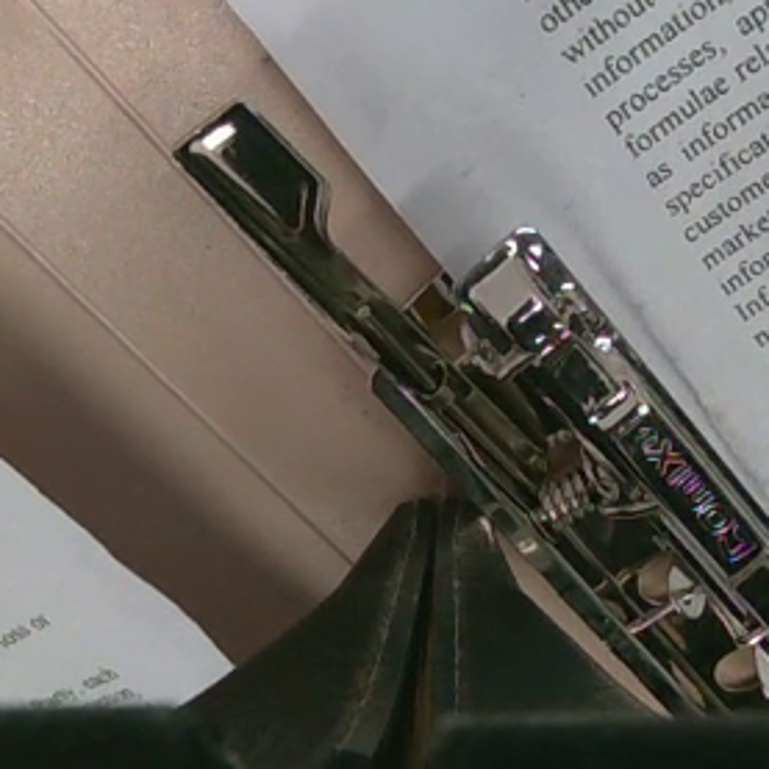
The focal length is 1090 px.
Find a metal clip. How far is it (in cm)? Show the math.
Location: (503, 365)
Edge pixels: (441, 460), (606, 320)
Span in the image = √((606 - 441)² + (460 - 320)²) = 216 px
Real span ≈ 2.7 cm
Depth = focal length · real span / span in the image = 1090 · 2.7 / 216 = 13.6 cm
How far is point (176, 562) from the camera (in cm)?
15.5
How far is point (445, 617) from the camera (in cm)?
9.9
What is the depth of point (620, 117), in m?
0.128
